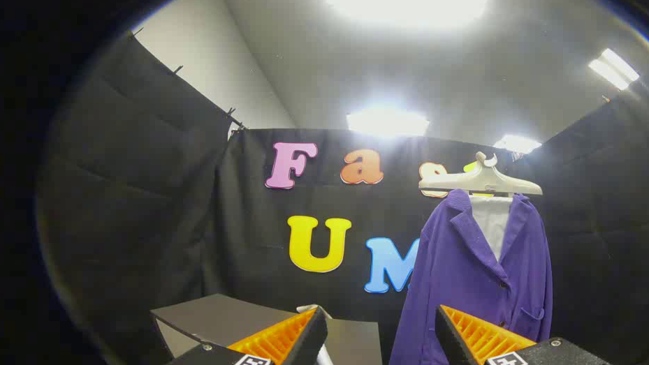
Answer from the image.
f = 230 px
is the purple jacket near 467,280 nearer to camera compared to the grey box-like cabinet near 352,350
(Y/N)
N
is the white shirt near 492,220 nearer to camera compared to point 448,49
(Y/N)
Y
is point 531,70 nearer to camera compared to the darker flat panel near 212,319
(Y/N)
N
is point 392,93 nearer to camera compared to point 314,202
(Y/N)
N
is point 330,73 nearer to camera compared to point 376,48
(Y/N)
N
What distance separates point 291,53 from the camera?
179 centimetres
